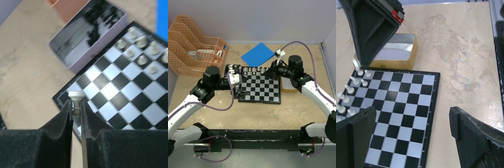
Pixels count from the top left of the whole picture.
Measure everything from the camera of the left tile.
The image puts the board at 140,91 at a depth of three hundred fifteen millimetres.
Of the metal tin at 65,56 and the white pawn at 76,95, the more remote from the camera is the metal tin.
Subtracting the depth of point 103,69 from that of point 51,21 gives one hundred forty-seven millimetres.
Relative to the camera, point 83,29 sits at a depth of four hundred forty-two millimetres.
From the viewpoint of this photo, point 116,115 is three hundred twenty-one millimetres away.
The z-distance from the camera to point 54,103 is four hundred twelve millimetres.
